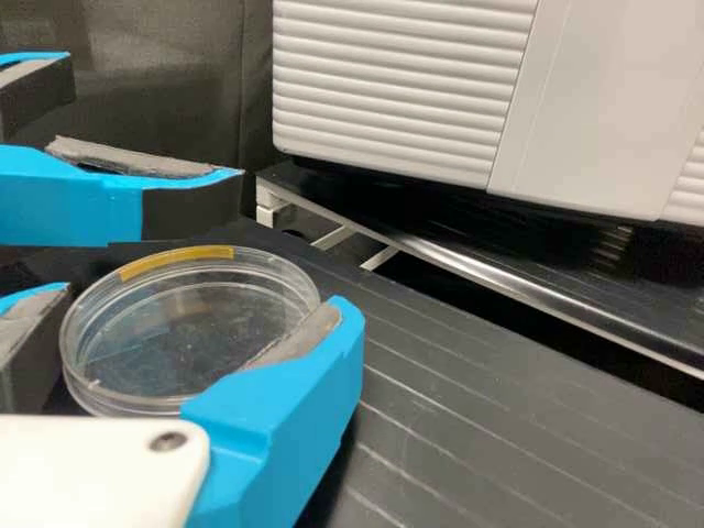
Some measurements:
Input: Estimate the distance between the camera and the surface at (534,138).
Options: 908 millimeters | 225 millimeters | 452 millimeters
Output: 225 millimeters
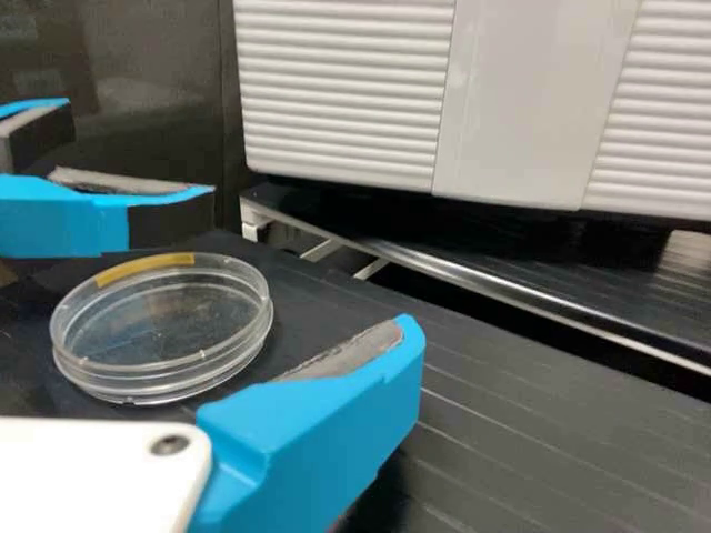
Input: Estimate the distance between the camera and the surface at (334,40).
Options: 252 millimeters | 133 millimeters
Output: 252 millimeters
